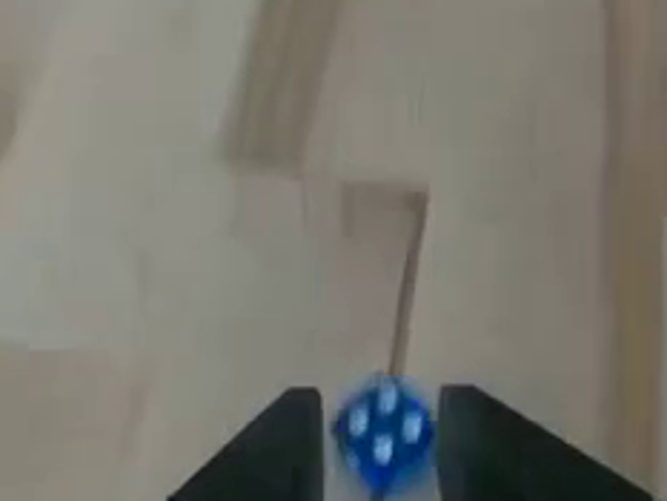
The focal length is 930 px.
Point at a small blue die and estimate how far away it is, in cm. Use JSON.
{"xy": [385, 422], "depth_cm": 15.5}
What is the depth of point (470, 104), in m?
0.19
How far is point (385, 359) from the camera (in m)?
0.16
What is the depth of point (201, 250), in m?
0.18
